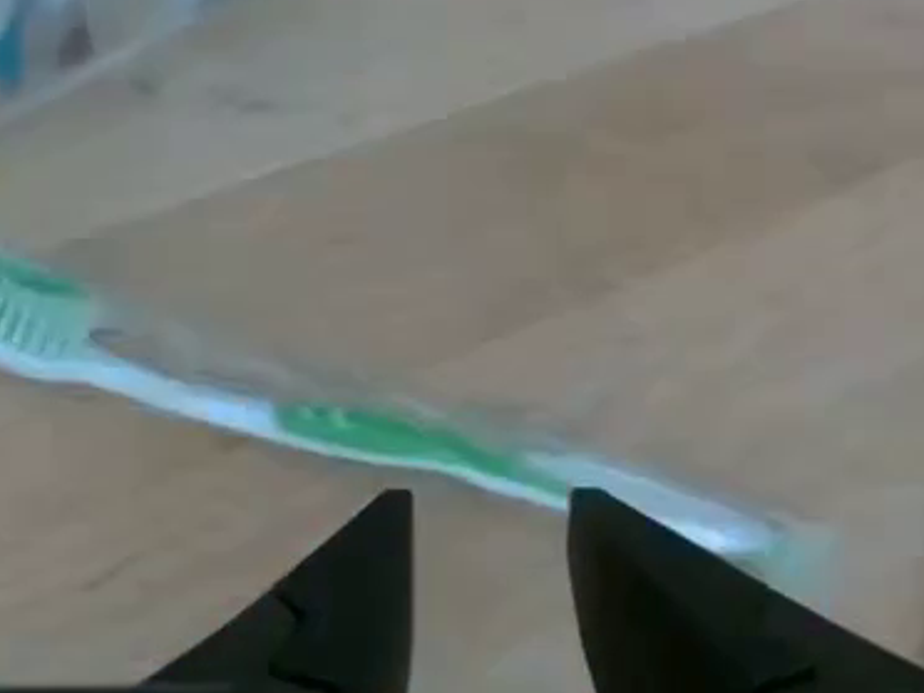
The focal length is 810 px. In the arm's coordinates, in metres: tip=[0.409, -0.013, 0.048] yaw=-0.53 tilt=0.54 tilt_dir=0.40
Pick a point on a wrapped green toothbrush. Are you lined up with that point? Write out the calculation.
Wrapped green toothbrush: at (286, 408)
Where the gripper would land: (380, 494)
Gap right in the picture ≈ -0.019 m
Gap up in the picture ≈ 0.017 m
Picture right, in the arm's axes = (cos(yaw), sin(yaw)) = (cos(-0.53), sin(-0.53)) = (0.863, -0.506)
Picture up, in the arm's axes = (-sin(yaw), cos(yaw)) = (0.506, 0.863)
Move = gap right · picture right + gap up · picture up = -0.019 · (0.863, -0.506) + 0.017 · (0.506, 0.863) = (-0.008, 0.024) m
New position = tip + move = (0.409, -0.013) + (-0.008, 0.024) = (0.401, 0.011) m
Length of the move = √((-0.008)² + 0.024²) = 0.025 m
Lined up (within 0.02 m)? 0.025 ≥ 0.02, so no
